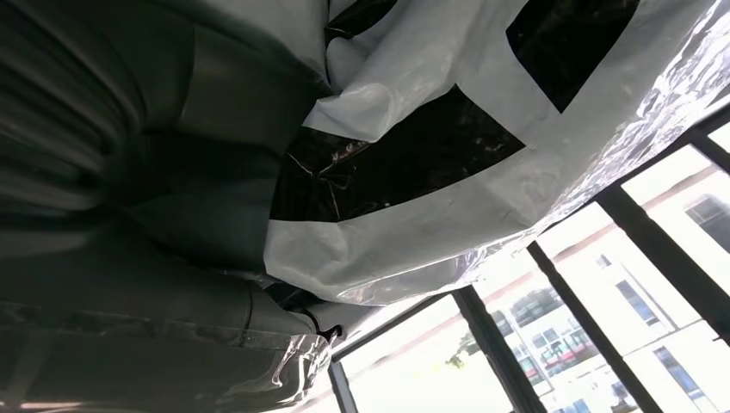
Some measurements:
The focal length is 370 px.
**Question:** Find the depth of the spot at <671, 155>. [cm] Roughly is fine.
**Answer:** The depth of the spot at <671, 155> is 218 cm.

